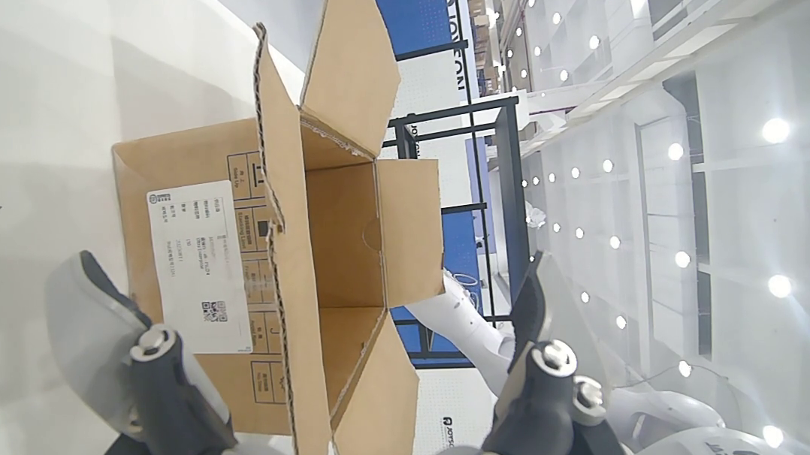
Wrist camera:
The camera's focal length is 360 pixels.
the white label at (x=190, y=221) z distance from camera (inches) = 10.4
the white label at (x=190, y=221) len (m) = 0.127
